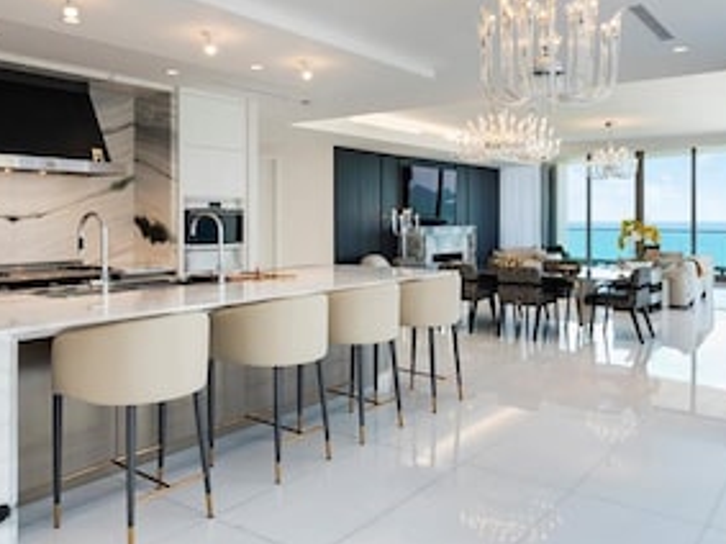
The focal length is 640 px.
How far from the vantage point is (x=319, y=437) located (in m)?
3.88

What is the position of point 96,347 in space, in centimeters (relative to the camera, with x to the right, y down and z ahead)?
(-103, 28, 259)

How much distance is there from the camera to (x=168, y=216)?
19.1ft

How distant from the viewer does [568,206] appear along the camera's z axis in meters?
14.1

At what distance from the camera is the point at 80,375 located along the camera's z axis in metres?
2.62

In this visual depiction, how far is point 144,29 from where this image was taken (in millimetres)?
3901

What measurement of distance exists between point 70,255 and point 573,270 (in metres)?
5.27

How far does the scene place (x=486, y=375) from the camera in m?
5.27

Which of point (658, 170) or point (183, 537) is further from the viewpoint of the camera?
point (658, 170)

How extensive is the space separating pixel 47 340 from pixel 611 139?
35.3ft

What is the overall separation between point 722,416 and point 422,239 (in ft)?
23.5

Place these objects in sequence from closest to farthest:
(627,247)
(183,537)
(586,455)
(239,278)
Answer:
(183,537) → (586,455) → (239,278) → (627,247)

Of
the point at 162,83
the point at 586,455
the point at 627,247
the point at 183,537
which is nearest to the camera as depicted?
the point at 183,537

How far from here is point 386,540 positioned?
262cm

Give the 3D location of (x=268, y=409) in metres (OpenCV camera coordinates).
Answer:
(-0.58, 0.85, 4.16)

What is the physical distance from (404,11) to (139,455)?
9.46ft

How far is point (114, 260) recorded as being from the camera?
6081 mm

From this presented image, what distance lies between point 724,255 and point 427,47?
47.0 ft

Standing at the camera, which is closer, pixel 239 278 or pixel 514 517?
pixel 514 517

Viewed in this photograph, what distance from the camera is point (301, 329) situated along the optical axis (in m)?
3.34

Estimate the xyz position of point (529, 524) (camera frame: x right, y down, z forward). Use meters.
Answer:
(0.70, 1.04, 2.72)

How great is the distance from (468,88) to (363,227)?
15.7 feet
